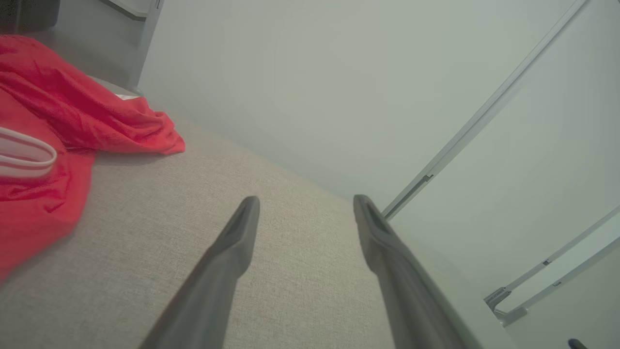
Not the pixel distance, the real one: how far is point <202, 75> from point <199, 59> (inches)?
~1.6in
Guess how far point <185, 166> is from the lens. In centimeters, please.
~32.0cm
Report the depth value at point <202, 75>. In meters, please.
~0.663m
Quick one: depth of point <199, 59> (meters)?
~0.644m
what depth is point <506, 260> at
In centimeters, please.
~112.2cm
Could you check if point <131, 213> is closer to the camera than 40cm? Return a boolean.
True
